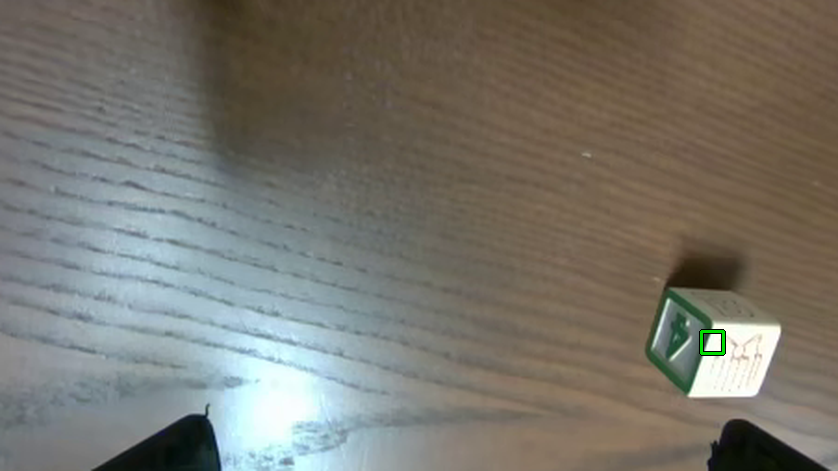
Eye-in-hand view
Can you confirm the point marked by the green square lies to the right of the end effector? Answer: yes
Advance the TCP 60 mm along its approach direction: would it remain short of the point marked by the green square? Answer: yes
